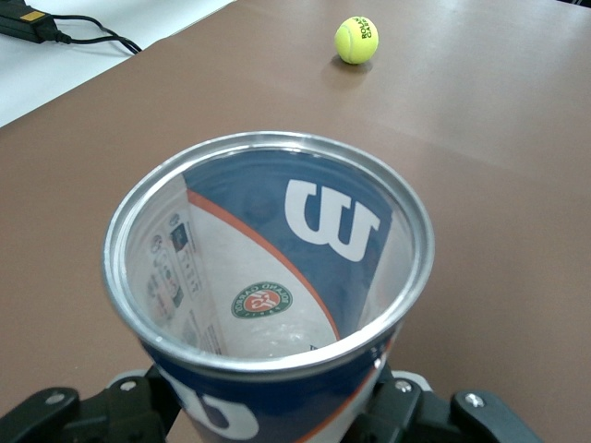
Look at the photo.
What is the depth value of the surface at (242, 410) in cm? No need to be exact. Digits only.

9

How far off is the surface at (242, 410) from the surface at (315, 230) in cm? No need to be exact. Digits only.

8

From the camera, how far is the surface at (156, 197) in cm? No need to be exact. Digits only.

12

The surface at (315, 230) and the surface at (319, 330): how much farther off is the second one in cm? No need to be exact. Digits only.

3

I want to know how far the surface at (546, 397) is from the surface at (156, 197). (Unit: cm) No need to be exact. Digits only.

31

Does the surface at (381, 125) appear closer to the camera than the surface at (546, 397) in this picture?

No

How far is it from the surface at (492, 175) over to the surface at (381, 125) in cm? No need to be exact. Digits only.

15

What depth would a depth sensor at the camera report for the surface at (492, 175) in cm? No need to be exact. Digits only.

42

